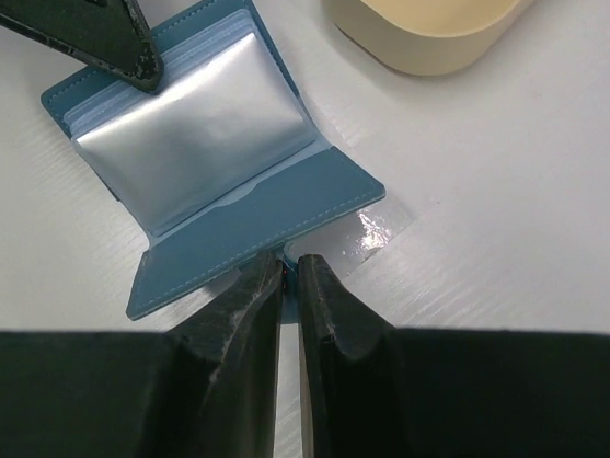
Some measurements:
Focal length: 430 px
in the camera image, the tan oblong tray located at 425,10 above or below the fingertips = Above
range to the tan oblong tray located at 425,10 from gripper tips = 0.163 m
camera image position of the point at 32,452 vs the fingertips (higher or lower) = Lower
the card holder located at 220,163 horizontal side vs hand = Left
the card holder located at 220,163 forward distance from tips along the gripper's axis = 0.057 m
